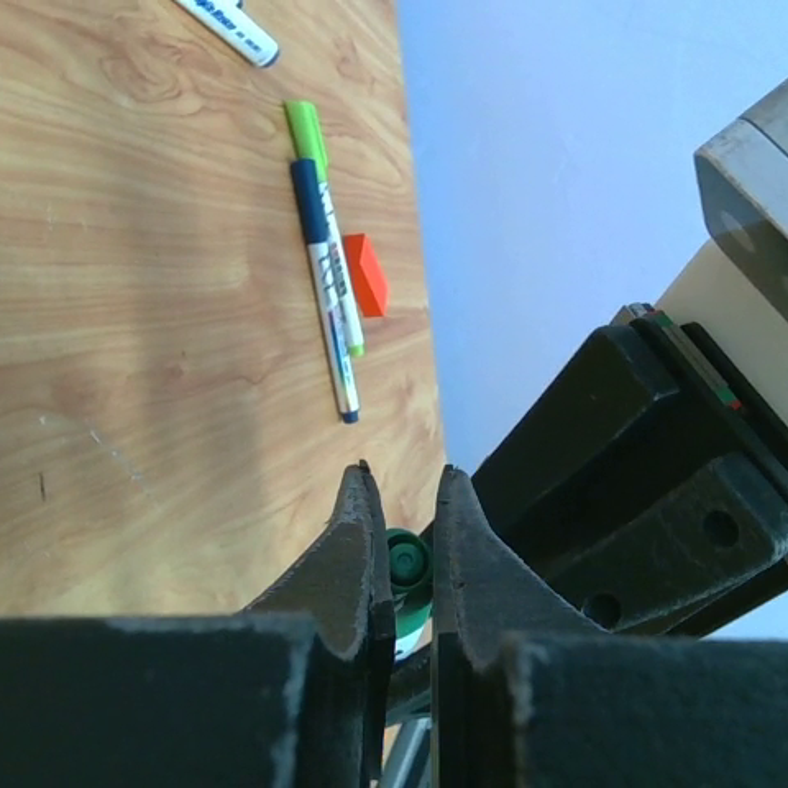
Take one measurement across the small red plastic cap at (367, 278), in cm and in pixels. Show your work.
Real span: about 5.1 cm
Endpoints: (357, 236), (377, 315)
Apparent span = sqrt((377 - 357)^2 + (315 - 236)^2) = 81 px
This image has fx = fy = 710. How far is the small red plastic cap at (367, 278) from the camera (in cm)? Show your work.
Distance from the camera = focal length * real span / apparent span = 710 * 5.1 / 81 = 44.7 cm
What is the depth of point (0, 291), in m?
0.173
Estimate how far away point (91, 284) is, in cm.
20.6
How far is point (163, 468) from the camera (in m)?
0.234
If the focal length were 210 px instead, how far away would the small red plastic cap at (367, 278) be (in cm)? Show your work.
Distance from the camera = focal length * real span / apparent span = 210 * 5.1 / 81 = 13.2 cm
